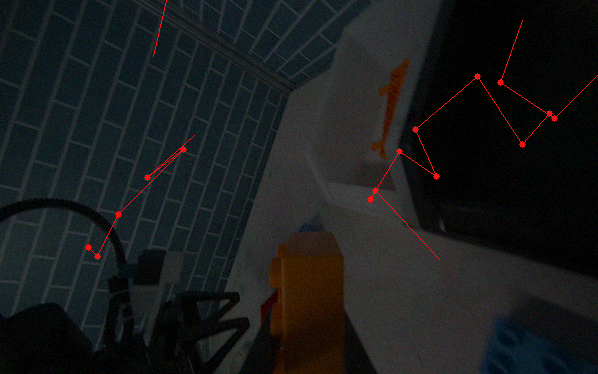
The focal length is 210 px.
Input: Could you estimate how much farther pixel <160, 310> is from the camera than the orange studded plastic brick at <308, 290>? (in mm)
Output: 155
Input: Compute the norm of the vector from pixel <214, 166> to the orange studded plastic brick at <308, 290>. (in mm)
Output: 592
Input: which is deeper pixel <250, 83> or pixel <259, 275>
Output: pixel <250, 83>
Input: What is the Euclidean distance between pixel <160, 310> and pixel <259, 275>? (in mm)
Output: 220
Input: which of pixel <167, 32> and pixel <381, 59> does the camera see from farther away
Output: pixel <167, 32>
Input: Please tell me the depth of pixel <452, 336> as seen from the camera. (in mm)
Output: 145
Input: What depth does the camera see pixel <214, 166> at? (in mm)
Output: 594
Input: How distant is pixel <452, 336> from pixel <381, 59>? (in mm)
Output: 255
